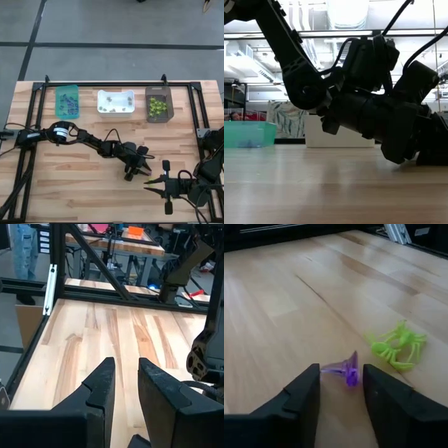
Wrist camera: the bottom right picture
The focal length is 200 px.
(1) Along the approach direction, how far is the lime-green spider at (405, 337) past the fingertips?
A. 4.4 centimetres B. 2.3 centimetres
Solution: B
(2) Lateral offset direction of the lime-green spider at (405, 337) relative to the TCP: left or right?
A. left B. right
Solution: B
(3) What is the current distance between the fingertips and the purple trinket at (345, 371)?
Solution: 0.5 centimetres
